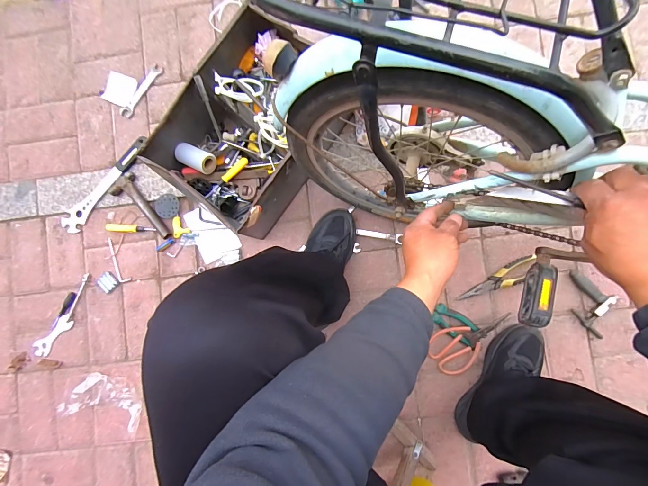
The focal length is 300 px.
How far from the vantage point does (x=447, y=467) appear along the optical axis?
2.217 feet

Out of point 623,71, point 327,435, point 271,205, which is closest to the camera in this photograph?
point 327,435

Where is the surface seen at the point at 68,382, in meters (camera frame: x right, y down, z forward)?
(-0.627, 0.343, 0.754)

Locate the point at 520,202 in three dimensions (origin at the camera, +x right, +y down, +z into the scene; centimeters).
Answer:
(26.1, -5.3, 39.8)

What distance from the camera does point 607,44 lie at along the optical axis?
0.288 metres

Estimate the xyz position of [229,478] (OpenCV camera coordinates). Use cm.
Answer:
(-6.2, 15.7, 20.1)

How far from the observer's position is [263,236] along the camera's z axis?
0.738 meters

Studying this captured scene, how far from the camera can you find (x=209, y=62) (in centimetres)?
62.6

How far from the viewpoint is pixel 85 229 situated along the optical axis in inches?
30.97

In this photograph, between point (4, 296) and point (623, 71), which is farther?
point (4, 296)

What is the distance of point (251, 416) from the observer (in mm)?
236

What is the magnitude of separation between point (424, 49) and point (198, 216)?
2.237 ft

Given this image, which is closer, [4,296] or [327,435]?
[327,435]

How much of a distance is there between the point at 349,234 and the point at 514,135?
38.5 centimetres

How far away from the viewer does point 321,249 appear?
2.204ft

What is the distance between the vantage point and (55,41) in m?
0.779

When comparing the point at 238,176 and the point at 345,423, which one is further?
the point at 238,176

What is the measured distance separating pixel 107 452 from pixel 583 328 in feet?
3.816

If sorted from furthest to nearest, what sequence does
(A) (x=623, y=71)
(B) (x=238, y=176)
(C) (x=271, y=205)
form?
(B) (x=238, y=176) → (C) (x=271, y=205) → (A) (x=623, y=71)

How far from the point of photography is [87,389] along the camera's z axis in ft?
2.466

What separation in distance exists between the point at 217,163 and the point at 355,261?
413 millimetres

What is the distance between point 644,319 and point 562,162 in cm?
16.5

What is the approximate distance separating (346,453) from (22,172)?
1016mm
